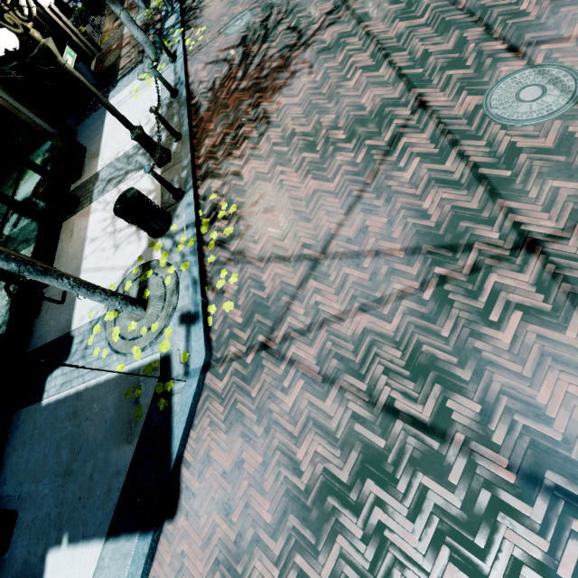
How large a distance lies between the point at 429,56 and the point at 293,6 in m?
4.69

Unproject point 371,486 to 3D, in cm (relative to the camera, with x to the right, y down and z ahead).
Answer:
(85, 204, 298)

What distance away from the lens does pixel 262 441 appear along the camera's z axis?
3.64 meters

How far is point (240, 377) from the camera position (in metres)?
4.10

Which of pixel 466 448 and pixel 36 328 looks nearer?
pixel 466 448

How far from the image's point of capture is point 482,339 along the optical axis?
9.96ft

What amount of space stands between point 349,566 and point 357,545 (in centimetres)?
20

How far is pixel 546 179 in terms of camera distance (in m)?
3.33

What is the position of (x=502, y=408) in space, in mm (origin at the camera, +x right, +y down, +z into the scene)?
(2043, 1144, 2764)

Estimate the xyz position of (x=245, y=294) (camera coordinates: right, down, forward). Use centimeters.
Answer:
(-70, 9, 461)

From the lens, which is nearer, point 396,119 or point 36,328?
point 396,119

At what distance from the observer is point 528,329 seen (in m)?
2.90

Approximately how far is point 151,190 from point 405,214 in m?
5.73

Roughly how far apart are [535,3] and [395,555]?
291 inches

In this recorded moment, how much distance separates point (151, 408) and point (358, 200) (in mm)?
4451

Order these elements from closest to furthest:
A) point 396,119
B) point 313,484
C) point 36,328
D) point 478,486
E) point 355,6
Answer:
1. point 478,486
2. point 313,484
3. point 396,119
4. point 355,6
5. point 36,328

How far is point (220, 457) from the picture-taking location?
3.80 m

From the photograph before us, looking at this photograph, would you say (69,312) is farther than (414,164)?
Yes

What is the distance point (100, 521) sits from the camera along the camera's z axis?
4.06 meters

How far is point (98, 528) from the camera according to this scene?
404 centimetres

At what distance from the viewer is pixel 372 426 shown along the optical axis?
3180mm

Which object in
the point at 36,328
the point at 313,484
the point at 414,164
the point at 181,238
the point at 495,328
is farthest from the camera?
the point at 36,328

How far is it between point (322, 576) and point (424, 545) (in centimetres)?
107
